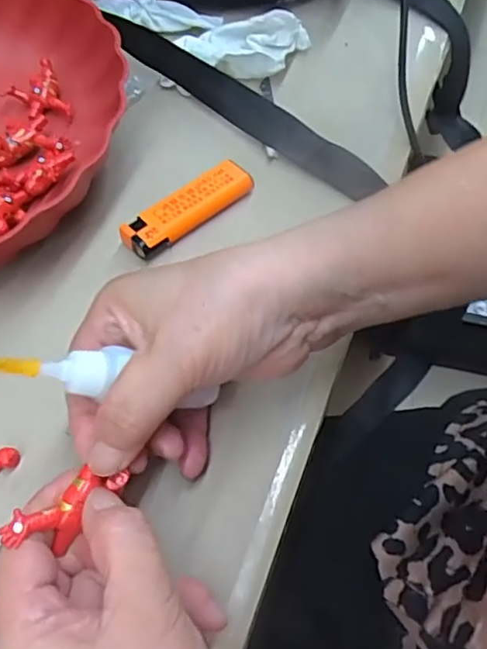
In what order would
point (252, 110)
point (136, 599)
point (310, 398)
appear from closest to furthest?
point (136, 599) < point (310, 398) < point (252, 110)

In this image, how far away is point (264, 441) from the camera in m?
0.287

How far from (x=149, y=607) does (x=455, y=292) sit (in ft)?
0.577

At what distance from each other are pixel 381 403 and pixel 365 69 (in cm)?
24.1

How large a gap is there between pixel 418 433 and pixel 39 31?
369mm

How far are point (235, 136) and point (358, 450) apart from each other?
0.218 metres

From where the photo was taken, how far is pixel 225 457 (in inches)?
10.95

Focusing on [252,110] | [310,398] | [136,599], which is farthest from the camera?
[252,110]

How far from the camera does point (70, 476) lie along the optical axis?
24.2 centimetres

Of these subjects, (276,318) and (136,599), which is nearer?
(136,599)

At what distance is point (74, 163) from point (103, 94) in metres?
0.055

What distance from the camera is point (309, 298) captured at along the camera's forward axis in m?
0.240

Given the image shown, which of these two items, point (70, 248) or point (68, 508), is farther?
point (70, 248)

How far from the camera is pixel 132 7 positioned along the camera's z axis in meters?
0.429

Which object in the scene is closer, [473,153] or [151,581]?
[151,581]

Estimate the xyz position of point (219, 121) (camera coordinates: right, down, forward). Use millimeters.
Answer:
(-15, -132, 381)

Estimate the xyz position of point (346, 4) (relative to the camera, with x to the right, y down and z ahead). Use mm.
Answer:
(82, -254, 459)

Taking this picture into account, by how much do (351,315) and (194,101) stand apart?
210 mm

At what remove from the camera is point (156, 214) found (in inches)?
12.83

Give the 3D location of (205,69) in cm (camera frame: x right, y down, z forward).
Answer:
(-2.4, -16.4, 37.3)

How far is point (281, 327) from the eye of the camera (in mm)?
237

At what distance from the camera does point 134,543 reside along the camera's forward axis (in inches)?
8.01

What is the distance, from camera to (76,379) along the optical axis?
22.8 cm
